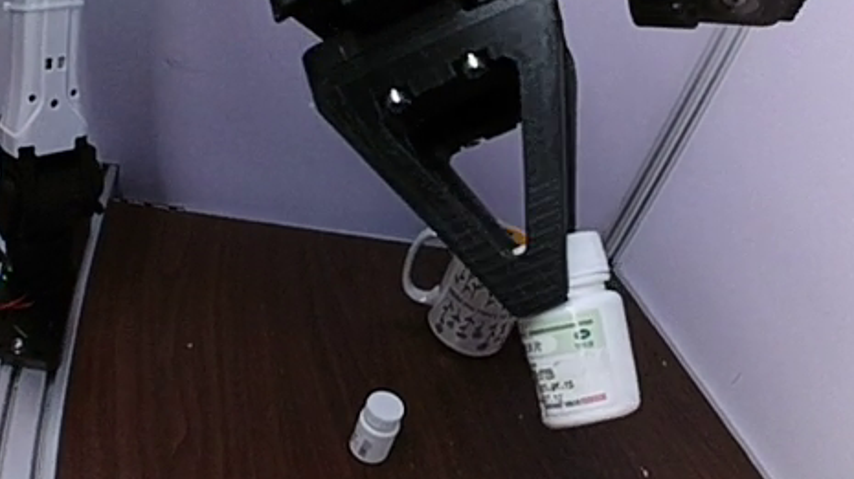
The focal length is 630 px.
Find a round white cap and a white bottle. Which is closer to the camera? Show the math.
Round white cap: pixel (382, 408), depth ~ 45.1 cm
White bottle: pixel (577, 347), depth ~ 14.6 cm
Compare the depths: 14.6 < 45.1
Closer to the camera: white bottle
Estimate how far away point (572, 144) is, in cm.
15.1
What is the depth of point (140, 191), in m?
0.652
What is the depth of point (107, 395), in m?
0.398
